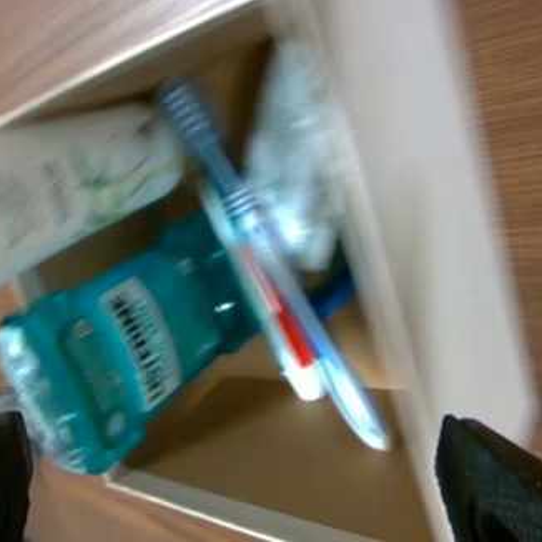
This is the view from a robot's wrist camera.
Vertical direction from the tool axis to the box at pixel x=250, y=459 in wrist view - Down
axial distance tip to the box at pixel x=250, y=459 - 12 centimetres
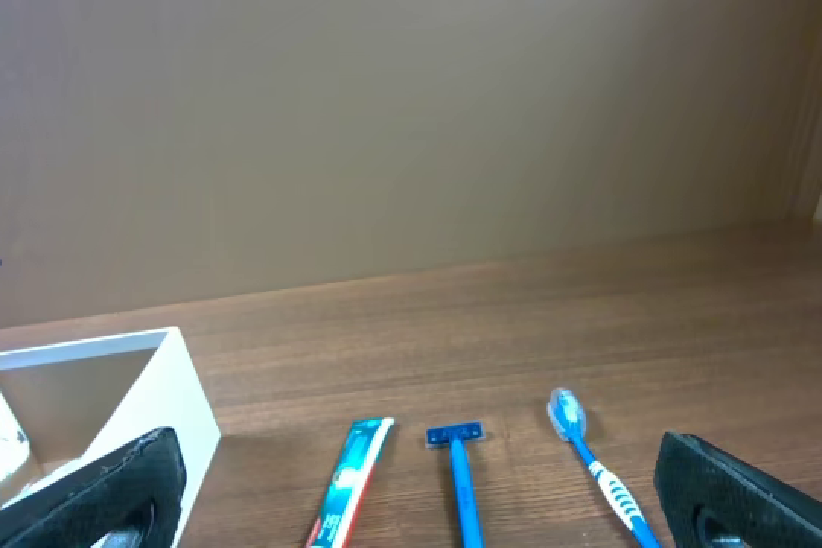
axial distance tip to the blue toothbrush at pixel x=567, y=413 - 20 centimetres
